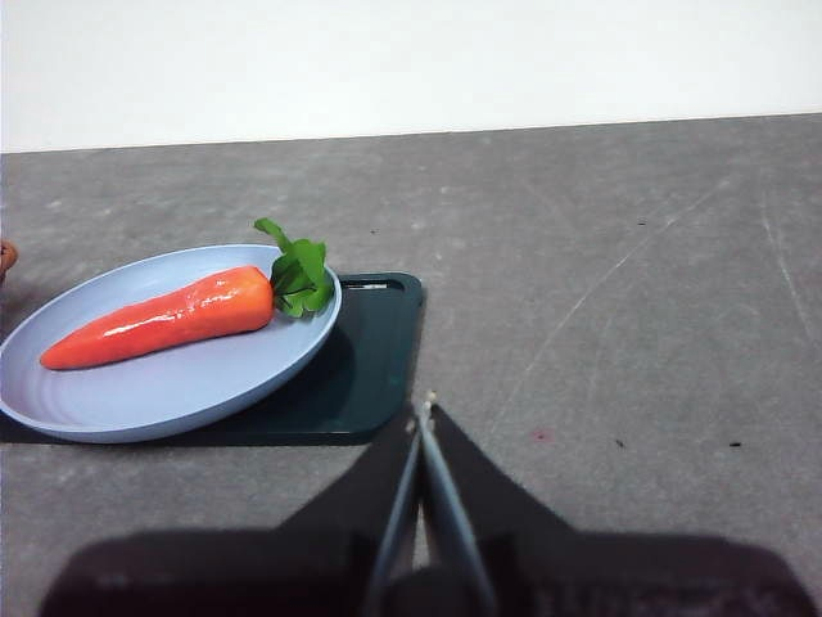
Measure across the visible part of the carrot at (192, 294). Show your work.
Actual span ≈ 15.2 cm
Opposite edges: (77, 329), (324, 254)
Span in pixels = √((324 − 77)² + (329 − 254)²) = 258 px
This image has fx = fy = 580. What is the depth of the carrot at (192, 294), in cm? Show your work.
Depth = focal length × actual span ÷ span in pixels = 580 × 15.2 ÷ 258 = 34.2 cm
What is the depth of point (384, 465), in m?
0.097
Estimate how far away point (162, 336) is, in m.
0.349
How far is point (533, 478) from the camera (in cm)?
27.0
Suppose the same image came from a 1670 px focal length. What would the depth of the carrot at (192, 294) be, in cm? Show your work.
Depth = focal length × actual span ÷ span in pixels = 1670 × 15.2 ÷ 258 = 98.4 cm
